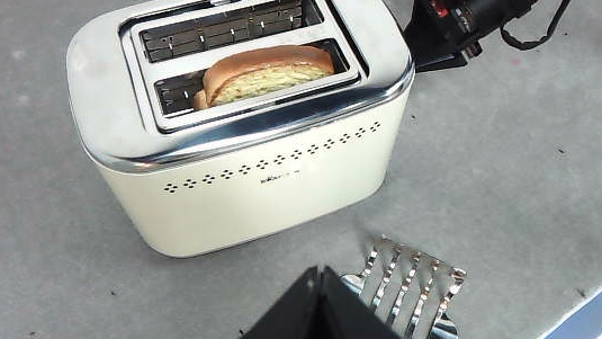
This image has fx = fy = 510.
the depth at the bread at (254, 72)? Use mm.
About 347 millimeters.
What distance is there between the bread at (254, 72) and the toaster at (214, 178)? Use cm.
About 7.9 centimeters.
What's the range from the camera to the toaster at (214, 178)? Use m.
About 0.360 meters.
